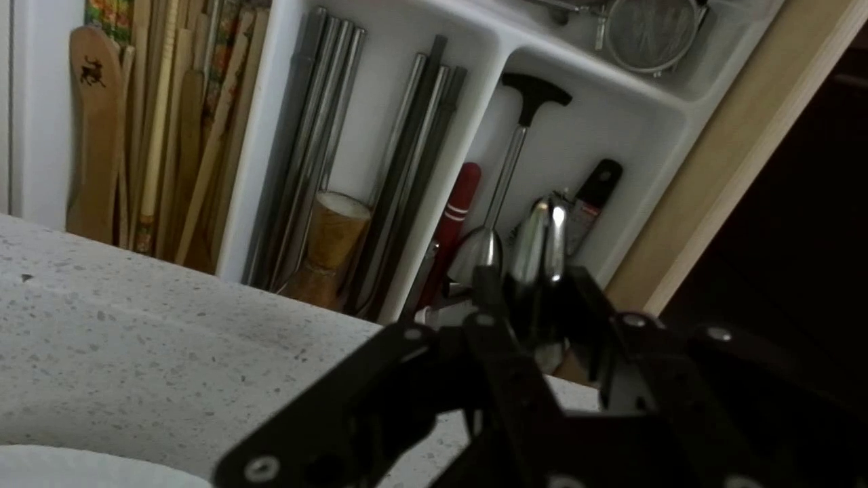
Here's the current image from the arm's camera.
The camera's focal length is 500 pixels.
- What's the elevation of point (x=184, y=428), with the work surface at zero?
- 0.0 cm
